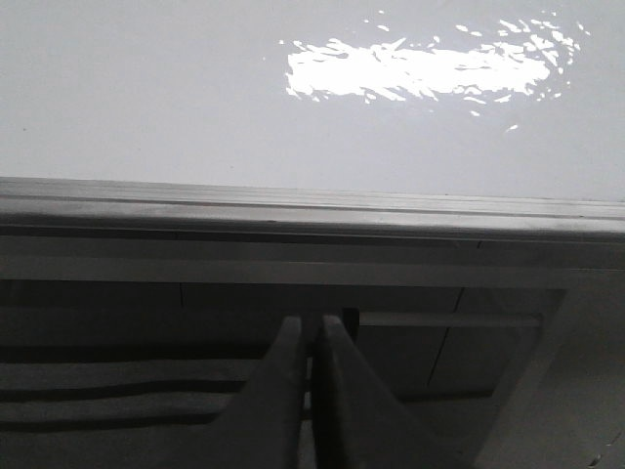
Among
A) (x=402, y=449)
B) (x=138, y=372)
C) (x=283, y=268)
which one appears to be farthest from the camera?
(x=138, y=372)

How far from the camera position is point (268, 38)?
25.0 centimetres

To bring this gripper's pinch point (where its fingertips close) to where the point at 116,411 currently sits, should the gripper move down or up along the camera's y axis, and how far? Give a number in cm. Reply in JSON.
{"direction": "down", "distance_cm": 10.9}

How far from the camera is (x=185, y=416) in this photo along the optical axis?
36.4cm

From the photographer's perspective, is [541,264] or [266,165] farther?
[541,264]

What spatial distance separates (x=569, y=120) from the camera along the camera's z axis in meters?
0.262

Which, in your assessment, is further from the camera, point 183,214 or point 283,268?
point 283,268

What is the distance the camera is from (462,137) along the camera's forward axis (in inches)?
10.00

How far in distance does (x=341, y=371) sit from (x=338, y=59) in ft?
0.654

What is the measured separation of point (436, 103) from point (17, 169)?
20.8 centimetres

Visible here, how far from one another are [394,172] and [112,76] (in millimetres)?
147

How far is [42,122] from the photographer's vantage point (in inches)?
9.07

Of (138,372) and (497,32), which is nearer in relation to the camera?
(497,32)

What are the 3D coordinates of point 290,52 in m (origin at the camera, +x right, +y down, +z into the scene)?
(-0.012, -0.084, 0.250)

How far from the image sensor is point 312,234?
23.6cm

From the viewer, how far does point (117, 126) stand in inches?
9.23

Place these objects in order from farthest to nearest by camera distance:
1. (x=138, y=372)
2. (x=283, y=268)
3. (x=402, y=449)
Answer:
1. (x=138, y=372)
2. (x=283, y=268)
3. (x=402, y=449)

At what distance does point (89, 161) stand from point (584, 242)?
0.822ft

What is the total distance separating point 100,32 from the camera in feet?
0.788

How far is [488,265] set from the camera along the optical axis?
261mm

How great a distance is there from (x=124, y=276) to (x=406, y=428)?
21.0cm

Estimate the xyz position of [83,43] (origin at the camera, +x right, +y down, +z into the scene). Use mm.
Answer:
(-113, -84, 239)

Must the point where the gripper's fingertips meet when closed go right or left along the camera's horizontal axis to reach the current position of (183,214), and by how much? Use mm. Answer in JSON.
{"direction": "left", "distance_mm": 61}

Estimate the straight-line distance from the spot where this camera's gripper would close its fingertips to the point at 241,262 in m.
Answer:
0.136

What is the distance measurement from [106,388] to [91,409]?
0.028m

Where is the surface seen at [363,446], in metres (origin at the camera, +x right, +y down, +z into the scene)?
(0.007, 0.031, 0.066)

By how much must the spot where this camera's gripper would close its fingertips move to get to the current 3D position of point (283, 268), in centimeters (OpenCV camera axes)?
(-1.5, -0.5, 13.6)
